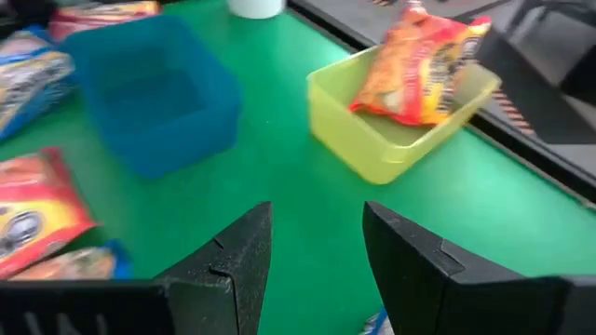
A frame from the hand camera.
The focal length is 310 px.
Q1. From the camera's view, to sweep the red Maruchan noodle packet seen at (x=406, y=92) away from the gripper, do you sweep to the left?
A1. No.

Q2. In normalised coordinates running from -1 at the right edge to +1 at the left edge, is the blue-edged packet seen at (x=35, y=66)'s horizontal coordinate negative or positive?
A2. Positive.

Q3. If this image were rotated a full 360 degrees, on which side of the red Maruchan noodle packet seen at (x=406, y=92) would the blue-edged packet seen at (x=35, y=66) be, right or left?
A3. Left.

